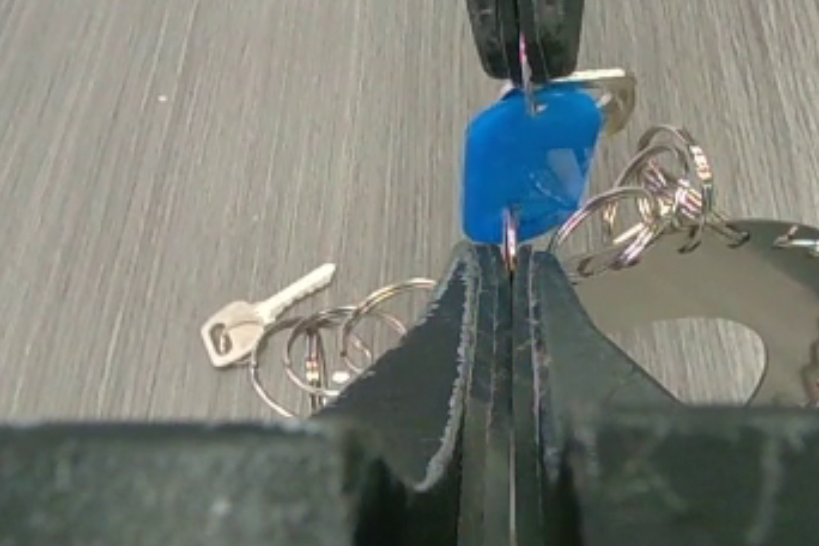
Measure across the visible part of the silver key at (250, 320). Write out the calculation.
Actual span ≈ 5.2 cm
Edges: (207, 354), (327, 263)
Span in pixels = sqrt((327 - 207)^2 + (354 - 263)^2) = 151 px
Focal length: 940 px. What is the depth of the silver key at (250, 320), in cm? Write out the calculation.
Depth = focal length * actual span / span in pixels = 940 * 5.2 / 151 = 32.4 cm
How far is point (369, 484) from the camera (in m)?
0.037
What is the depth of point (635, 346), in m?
0.296
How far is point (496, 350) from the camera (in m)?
0.100
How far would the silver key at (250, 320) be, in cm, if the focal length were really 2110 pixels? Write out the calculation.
Depth = focal length * actual span / span in pixels = 2110 * 5.2 / 151 = 72.7 cm
